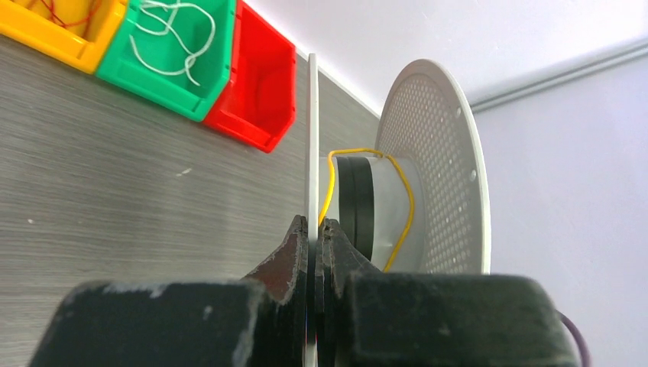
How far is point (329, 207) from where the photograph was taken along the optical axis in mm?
178

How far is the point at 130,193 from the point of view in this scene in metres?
0.355

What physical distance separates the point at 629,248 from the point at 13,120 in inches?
39.03

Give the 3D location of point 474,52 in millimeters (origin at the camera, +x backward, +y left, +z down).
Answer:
(-751, -344, -302)

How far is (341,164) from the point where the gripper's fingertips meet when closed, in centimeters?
5.3

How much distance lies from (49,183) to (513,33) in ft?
2.747

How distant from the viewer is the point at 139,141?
376 mm

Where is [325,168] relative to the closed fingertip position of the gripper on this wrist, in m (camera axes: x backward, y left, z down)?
(-0.036, -0.004, -0.027)

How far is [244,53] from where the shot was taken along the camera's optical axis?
537 millimetres

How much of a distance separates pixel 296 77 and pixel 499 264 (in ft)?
2.125

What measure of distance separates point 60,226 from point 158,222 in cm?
9.1

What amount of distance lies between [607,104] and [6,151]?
3.457 ft

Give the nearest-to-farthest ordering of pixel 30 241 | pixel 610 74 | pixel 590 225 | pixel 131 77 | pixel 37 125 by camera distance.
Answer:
pixel 30 241 → pixel 37 125 → pixel 131 77 → pixel 590 225 → pixel 610 74

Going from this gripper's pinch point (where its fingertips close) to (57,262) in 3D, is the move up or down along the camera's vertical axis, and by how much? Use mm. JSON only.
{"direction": "down", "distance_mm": 52}

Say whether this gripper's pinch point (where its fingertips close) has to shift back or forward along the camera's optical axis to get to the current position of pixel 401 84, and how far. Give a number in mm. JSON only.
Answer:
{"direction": "forward", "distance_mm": 63}

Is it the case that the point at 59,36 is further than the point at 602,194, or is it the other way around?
the point at 602,194

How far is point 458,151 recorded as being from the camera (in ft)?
0.482

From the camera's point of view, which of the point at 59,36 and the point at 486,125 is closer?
the point at 59,36

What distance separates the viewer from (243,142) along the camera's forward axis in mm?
505

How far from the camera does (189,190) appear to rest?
414 millimetres

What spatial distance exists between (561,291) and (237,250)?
0.704 metres

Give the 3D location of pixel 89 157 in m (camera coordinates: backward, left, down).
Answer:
(-0.332, 0.238, -0.028)

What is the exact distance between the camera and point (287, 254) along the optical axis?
9.9 cm

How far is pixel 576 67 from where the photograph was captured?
794mm

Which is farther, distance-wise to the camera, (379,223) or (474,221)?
(379,223)

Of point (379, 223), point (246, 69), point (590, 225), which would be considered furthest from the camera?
point (590, 225)

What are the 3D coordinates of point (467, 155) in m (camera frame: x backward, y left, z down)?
(-0.140, -0.061, -0.012)
